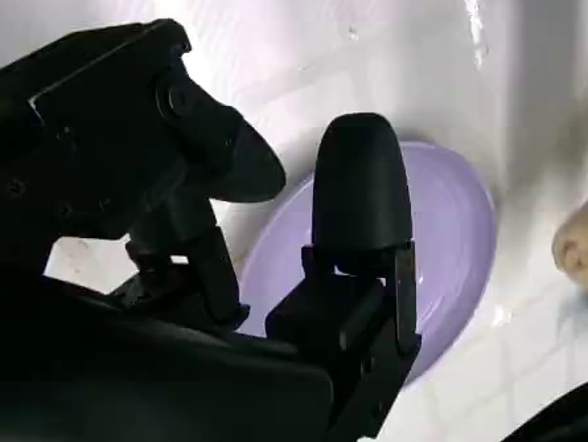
Does point 434,201 fall at a range of less than 15 centimetres from the camera?

No

In this photo, does the plate near 455,240 lie less than 80 centimetres from the point the shot was taken from?

Yes

Now determine: point 431,203 or point 12,52, which is farther from the camera?

point 431,203

what's the real distance the plate near 455,240 to point 496,221
(Unit: cm) Number only.

4.3

Looking at this photo, what's the depth of point 496,221? (Unit: cm) Number only.

36.0

What's the spatial distance between point 431,203 and point 434,201? (Unit: cm) Number only.

0.2

Depth to point 448,211, please. (Unit: cm) Number only.

32.8

